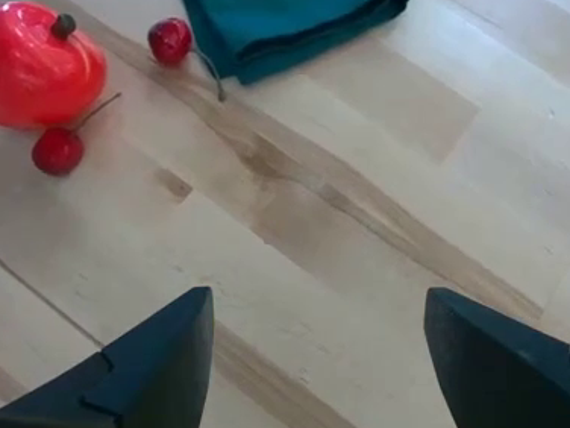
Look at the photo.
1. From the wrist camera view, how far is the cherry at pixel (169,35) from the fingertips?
around 19.8 centimeters
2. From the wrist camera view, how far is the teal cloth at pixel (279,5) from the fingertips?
around 21.1 centimeters
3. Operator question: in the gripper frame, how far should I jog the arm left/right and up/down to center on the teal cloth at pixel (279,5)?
left by 1.5 centimeters / up by 7.4 centimeters
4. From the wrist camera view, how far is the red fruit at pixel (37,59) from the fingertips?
around 18.3 centimeters
